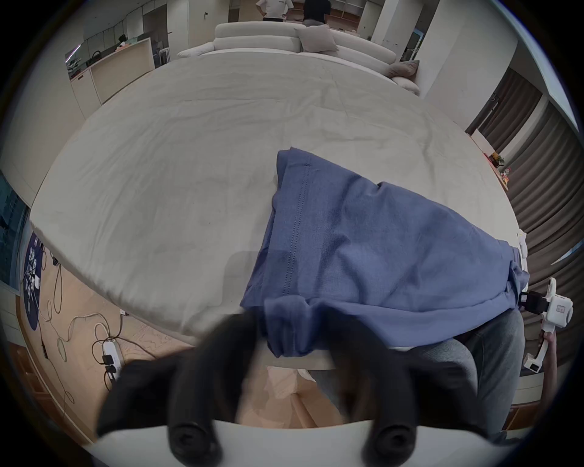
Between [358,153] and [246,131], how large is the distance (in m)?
0.145

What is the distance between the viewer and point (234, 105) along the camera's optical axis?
0.690ft

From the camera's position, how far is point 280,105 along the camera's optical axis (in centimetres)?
22.2

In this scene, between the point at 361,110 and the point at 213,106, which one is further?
the point at 361,110

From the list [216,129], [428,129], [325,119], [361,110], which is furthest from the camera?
[428,129]

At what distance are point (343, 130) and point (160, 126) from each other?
280 millimetres

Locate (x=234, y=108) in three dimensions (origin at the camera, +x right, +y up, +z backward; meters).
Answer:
(-0.086, 0.187, -0.205)

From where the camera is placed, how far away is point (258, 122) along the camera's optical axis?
0.196 meters

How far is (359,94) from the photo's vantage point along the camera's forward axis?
0.314 meters

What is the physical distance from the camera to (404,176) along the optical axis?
0.656 ft

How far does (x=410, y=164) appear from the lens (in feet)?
0.713

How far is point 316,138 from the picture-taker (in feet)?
0.643

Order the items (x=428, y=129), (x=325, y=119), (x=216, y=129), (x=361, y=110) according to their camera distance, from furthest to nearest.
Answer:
1. (x=428, y=129)
2. (x=361, y=110)
3. (x=325, y=119)
4. (x=216, y=129)

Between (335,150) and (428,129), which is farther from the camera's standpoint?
(428,129)

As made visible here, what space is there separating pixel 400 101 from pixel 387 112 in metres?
0.240

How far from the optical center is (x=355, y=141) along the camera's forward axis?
0.210 m

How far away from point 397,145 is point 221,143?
0.271 metres

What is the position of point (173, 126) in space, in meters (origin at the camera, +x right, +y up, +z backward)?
(-0.172, 0.155, -0.179)

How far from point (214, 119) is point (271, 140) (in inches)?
3.82

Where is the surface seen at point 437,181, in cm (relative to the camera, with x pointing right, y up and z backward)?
(25.2, 9.1, -22.0)

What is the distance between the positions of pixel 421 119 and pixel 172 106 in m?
0.646

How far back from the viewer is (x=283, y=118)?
0.207m
